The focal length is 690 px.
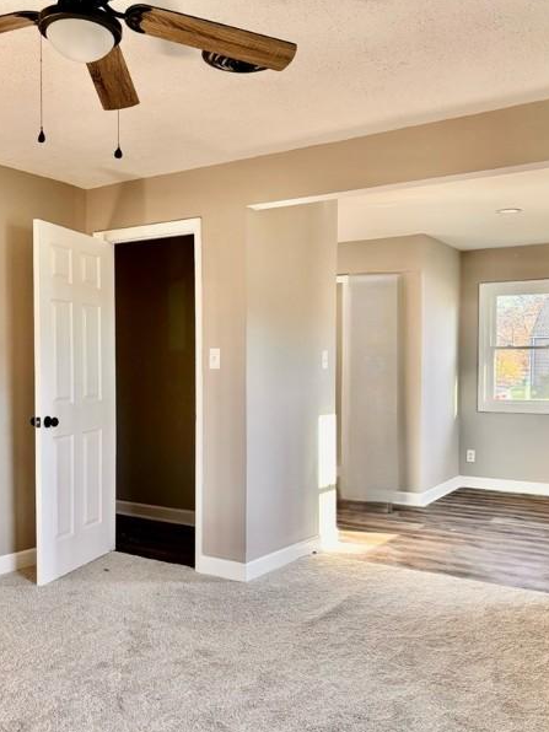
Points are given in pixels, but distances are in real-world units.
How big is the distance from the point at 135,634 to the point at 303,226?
265 centimetres

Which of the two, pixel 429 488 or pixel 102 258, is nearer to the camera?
pixel 102 258

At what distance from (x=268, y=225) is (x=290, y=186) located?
0.38 meters

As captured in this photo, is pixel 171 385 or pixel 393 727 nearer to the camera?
pixel 393 727

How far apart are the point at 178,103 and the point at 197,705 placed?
2.48m

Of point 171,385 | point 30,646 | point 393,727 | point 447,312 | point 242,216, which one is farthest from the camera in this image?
point 447,312

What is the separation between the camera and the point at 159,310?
5.56 meters

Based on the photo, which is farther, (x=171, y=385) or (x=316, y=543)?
(x=171, y=385)

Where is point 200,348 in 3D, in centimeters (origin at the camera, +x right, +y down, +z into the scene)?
(-44, -11, 411)

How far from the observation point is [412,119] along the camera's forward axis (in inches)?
130

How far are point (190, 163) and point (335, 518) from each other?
2642 millimetres

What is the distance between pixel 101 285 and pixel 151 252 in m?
1.26

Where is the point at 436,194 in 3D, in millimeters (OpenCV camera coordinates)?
(1081, -1142, 4687)

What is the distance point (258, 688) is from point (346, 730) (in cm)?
42

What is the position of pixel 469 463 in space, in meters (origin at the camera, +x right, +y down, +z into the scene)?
(1.97, 0.99, 7.02)

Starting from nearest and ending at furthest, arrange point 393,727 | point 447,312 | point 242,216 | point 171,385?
point 393,727 < point 242,216 < point 171,385 < point 447,312

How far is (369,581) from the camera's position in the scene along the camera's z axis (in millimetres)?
3887

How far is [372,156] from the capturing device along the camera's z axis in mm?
3513

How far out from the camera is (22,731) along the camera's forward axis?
227 cm

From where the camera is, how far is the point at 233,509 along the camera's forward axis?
397 cm

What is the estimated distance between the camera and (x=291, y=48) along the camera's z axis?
6.52 feet

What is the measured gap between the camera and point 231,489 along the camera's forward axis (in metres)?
3.98

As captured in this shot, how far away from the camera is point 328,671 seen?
2.77 m
